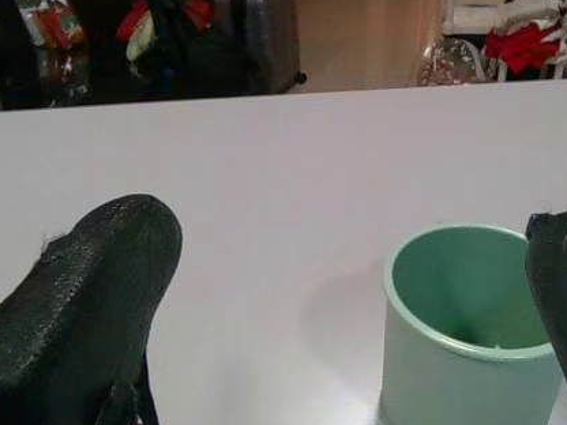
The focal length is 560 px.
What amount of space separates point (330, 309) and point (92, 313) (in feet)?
0.816

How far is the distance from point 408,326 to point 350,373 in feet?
0.234

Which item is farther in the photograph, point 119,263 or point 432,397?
point 432,397

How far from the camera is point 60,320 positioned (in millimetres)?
65

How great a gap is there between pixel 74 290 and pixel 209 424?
0.686 ft

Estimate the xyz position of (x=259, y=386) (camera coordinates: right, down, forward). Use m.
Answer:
(-0.011, 0.083, 0.273)

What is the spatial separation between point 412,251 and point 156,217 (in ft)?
0.587

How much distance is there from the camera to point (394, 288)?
9.54 inches

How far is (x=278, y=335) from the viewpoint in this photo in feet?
0.975

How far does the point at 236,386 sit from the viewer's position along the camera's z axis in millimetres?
274

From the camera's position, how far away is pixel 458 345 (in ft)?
0.660

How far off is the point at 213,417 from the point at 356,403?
0.217 feet

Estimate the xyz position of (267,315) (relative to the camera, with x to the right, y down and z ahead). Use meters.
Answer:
(-0.008, 0.056, 0.309)

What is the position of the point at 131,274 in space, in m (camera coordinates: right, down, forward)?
(-0.021, 0.009, 0.079)

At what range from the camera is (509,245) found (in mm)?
250

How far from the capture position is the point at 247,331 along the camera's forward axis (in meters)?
0.301

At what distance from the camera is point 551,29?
1655mm

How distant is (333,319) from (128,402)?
0.770ft

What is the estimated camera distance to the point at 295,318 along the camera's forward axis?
0.307 meters
